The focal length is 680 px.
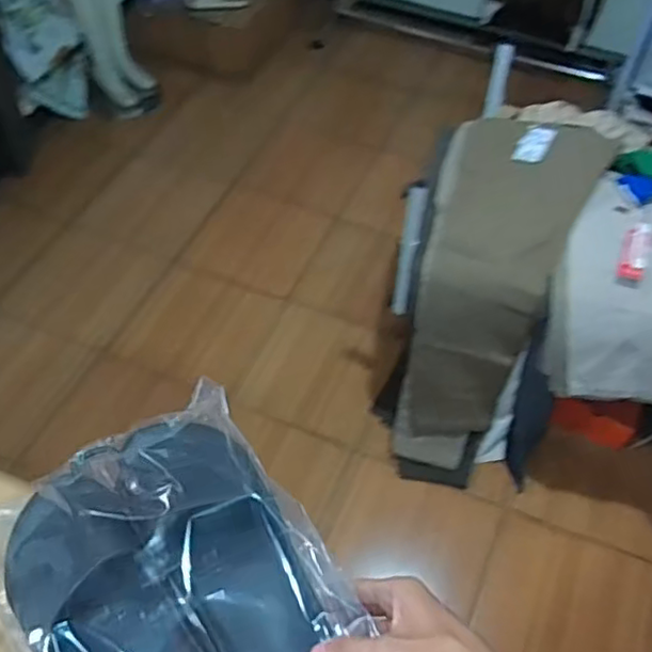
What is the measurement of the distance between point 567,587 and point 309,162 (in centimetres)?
165.3

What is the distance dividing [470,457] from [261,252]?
926 mm

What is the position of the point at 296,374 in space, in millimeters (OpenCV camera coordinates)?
(-78, 143, 1842)

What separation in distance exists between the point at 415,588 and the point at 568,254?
1.085 meters

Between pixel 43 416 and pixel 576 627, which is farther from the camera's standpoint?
pixel 43 416

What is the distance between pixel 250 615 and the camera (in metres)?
0.484

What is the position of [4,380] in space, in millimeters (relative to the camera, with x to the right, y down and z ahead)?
(-880, 163, 1874)

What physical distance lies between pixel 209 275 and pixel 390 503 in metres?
0.892

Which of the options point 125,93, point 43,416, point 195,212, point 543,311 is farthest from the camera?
point 125,93

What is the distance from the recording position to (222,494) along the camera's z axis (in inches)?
20.31

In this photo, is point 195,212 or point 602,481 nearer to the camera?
point 602,481

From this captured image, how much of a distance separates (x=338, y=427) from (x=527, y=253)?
0.682 meters

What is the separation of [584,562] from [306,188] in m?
1.475

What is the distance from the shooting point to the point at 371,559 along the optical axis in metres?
1.744

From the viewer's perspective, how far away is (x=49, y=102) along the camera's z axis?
2.565 m

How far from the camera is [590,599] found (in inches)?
58.75

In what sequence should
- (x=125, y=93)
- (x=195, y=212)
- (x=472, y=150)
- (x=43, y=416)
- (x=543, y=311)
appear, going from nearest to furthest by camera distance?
(x=543, y=311)
(x=472, y=150)
(x=43, y=416)
(x=195, y=212)
(x=125, y=93)

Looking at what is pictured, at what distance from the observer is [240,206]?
2.284m

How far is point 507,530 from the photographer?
5.104ft

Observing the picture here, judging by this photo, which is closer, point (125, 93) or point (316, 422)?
point (316, 422)

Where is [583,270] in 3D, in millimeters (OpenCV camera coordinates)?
(527, -103, 1397)

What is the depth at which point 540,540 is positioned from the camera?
1.547 metres

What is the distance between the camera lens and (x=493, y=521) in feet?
5.469
